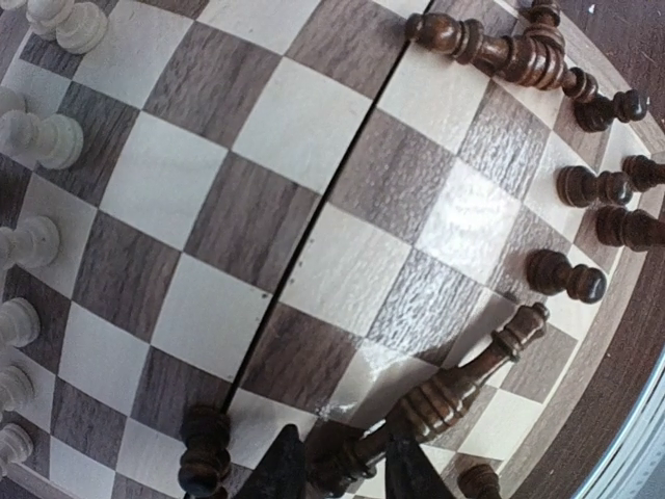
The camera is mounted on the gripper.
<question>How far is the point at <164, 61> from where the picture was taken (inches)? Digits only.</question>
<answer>3.1</answer>
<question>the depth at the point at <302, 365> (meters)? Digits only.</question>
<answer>0.101</answer>
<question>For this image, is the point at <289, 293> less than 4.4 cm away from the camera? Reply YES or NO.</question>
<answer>NO</answer>
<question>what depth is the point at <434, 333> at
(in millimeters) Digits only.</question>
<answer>107</answer>
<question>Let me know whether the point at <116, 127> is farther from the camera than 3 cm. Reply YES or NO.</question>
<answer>YES</answer>
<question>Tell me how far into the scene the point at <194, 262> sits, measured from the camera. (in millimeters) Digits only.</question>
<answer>91</answer>
